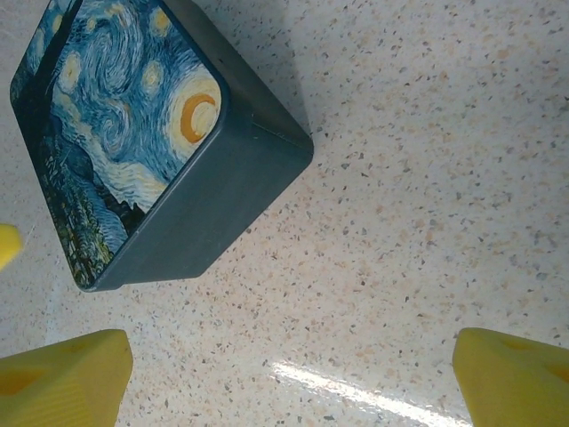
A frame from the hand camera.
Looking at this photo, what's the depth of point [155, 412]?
Point [155, 412] sits 245 mm from the camera.
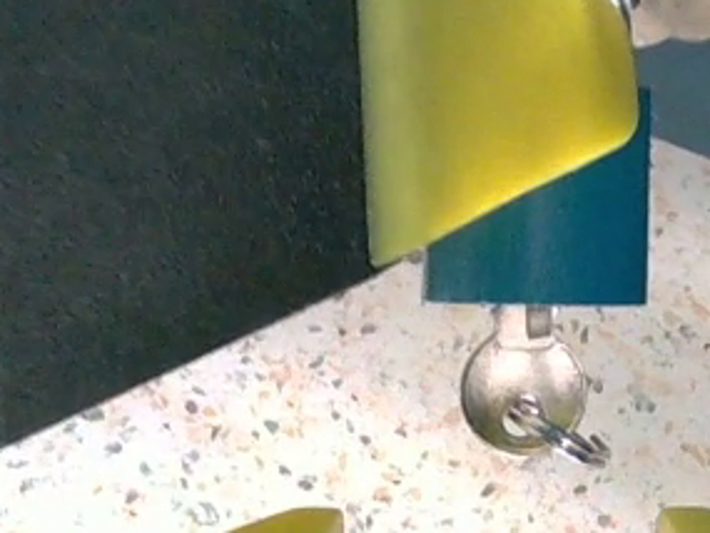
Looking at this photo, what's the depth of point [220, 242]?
Point [220, 242] sits 78 mm from the camera.
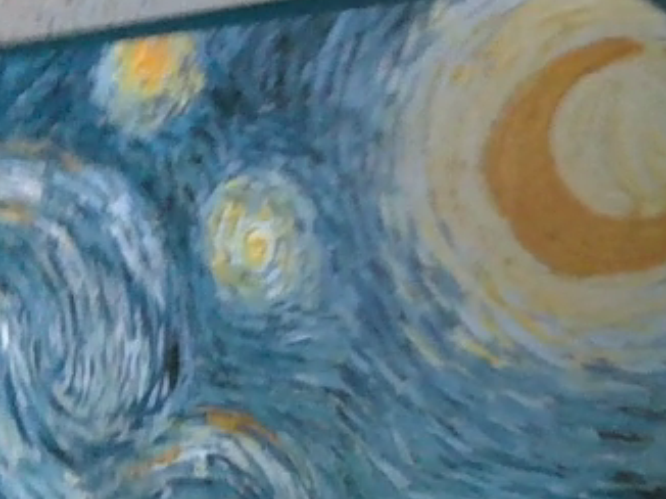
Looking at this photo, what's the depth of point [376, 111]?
Point [376, 111] sits 77 mm from the camera.
